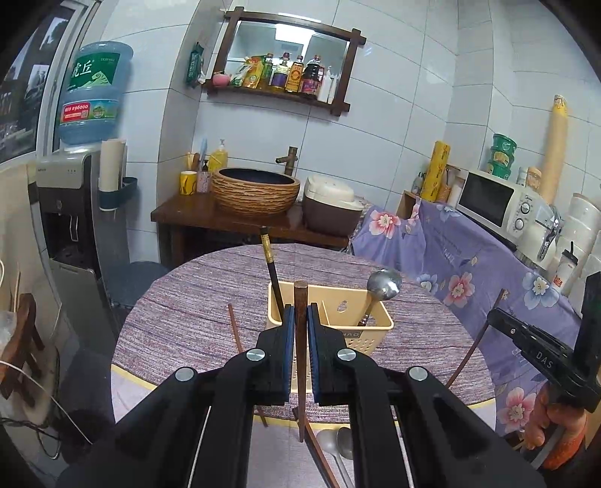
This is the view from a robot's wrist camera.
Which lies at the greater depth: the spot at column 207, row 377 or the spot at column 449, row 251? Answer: the spot at column 449, row 251
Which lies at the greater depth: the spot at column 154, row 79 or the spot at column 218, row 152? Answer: the spot at column 218, row 152
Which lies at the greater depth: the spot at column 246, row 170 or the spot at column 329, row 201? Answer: the spot at column 246, row 170
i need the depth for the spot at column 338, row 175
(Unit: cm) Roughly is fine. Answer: 123 cm
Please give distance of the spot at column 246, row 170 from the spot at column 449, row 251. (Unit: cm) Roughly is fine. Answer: 103 cm
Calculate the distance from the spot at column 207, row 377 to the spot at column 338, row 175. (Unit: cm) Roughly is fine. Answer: 128 cm
